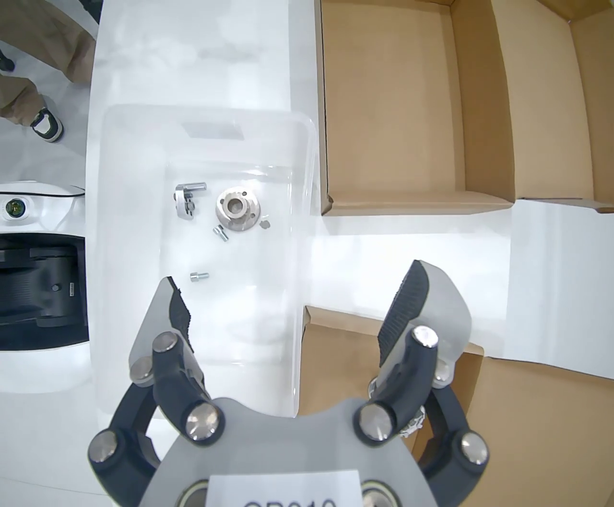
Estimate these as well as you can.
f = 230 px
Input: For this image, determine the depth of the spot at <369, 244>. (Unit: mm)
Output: 311 mm
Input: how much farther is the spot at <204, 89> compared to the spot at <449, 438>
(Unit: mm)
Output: 233 mm
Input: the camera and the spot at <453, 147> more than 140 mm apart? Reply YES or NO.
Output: YES
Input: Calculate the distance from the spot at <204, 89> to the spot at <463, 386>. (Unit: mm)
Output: 501 mm
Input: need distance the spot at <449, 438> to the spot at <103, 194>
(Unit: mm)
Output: 409 mm
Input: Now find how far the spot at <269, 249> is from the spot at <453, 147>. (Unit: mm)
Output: 295 mm
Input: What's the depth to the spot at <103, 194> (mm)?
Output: 299 mm
